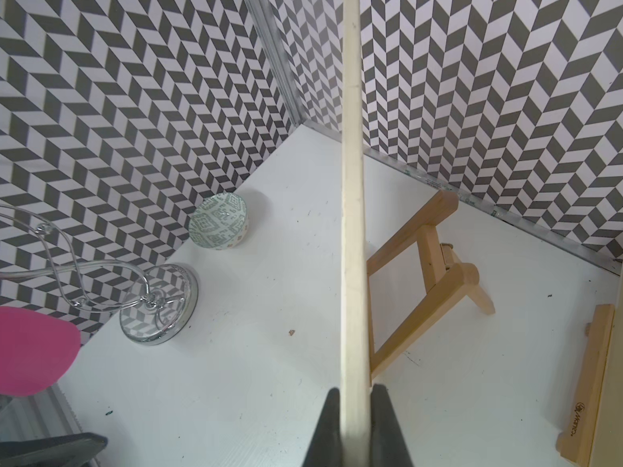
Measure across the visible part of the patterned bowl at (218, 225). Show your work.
Real size ≈ 11.2 cm
Edges: (189, 226), (247, 217)
Apparent size = √((247 − 189)² + (226 − 217)²) = 59 px
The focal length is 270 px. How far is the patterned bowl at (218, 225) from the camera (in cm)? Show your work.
Distance = focal length × real size ÷ apparent size = 270 × 11.2 ÷ 59 = 51.3 cm
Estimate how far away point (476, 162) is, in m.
0.440
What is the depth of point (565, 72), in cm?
29.2
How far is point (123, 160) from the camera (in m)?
0.464
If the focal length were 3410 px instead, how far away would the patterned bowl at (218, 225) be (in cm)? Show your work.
Distance = focal length × real size ÷ apparent size = 3410 × 11.2 ÷ 59 = 647.3 cm
